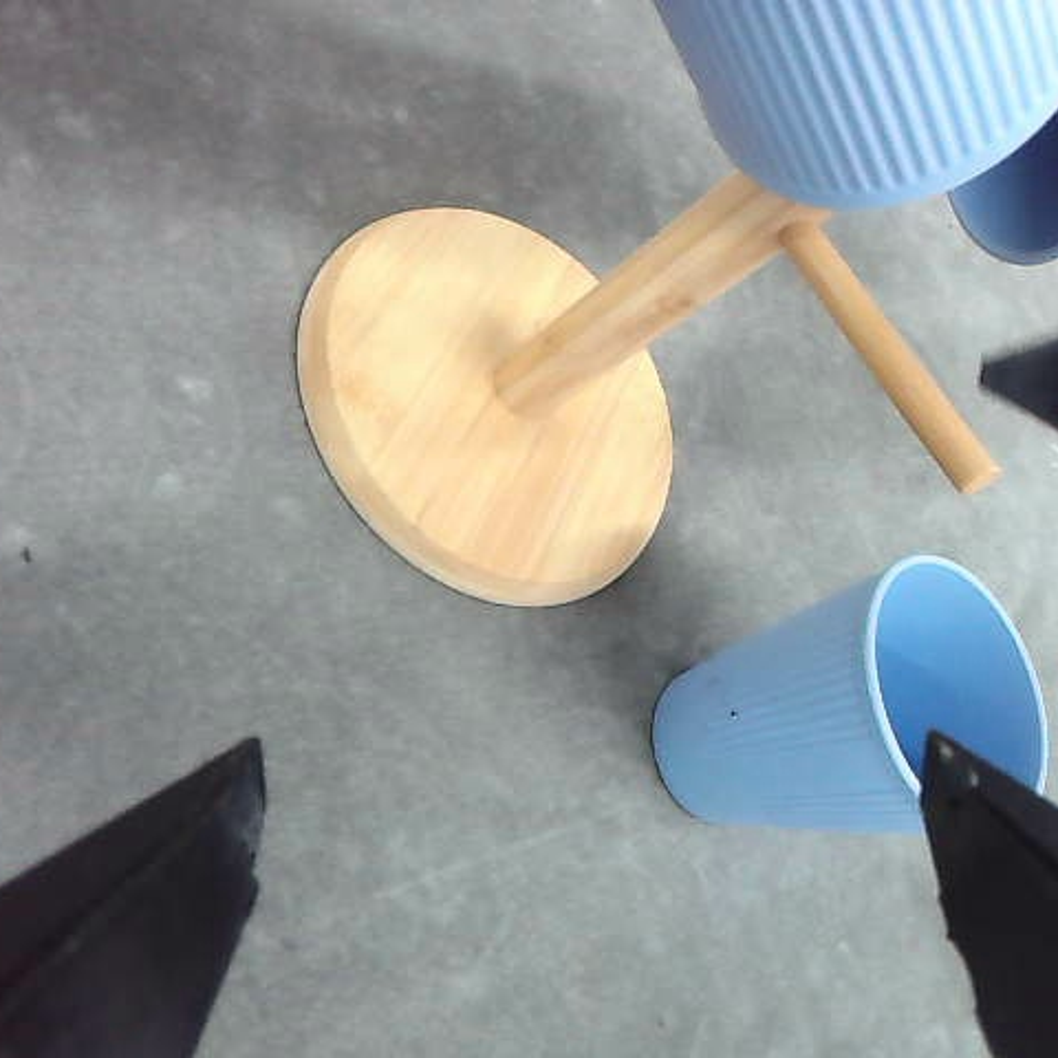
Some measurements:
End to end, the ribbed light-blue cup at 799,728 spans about 5.0 inches.
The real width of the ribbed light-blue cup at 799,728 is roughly 2.6 inches.
